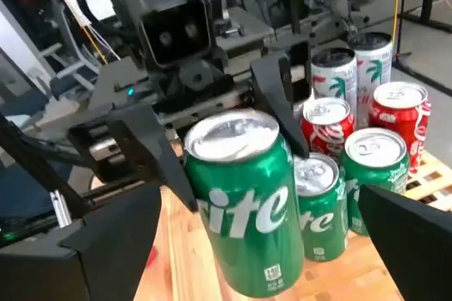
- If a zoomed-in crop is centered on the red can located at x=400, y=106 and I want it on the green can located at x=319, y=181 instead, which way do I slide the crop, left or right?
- Left.
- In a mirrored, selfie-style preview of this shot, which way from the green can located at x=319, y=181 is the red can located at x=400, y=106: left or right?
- Left.
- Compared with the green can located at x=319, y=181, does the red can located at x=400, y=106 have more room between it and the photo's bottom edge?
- Yes.
